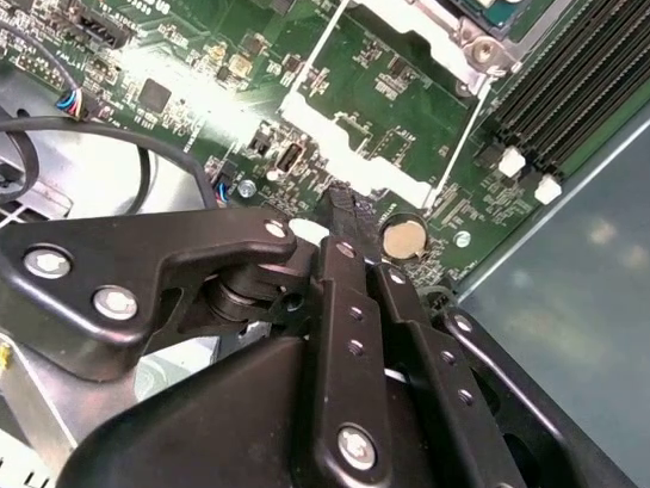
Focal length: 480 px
Q1. How much farther from the viewer is point (577, 275) than point (100, 381), in cm? Leave out the unit.
A1. 15.1

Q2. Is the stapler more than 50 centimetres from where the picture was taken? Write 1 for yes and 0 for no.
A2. No stapler in view

